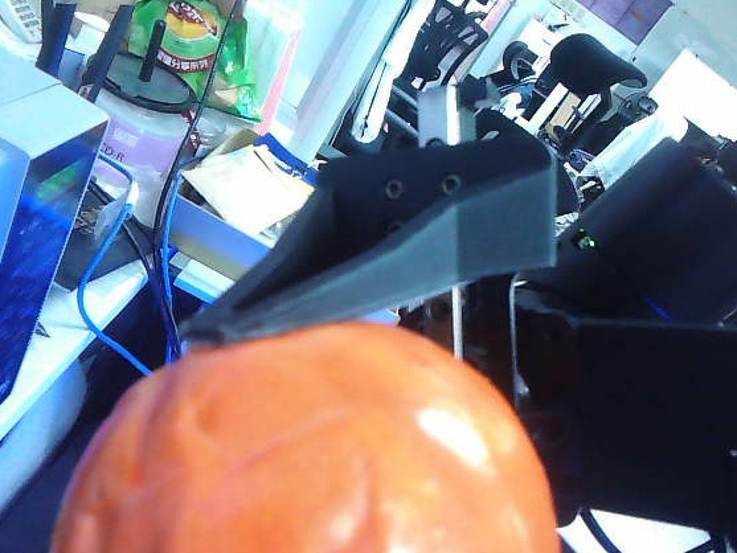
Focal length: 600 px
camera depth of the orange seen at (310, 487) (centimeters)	6.3
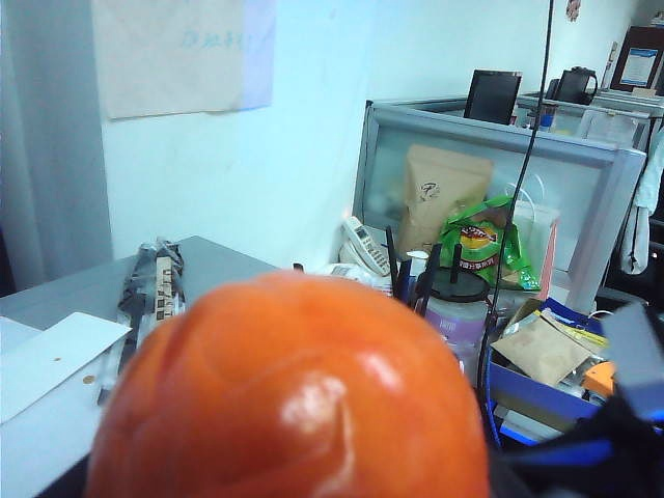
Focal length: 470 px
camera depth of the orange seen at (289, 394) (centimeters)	6.4
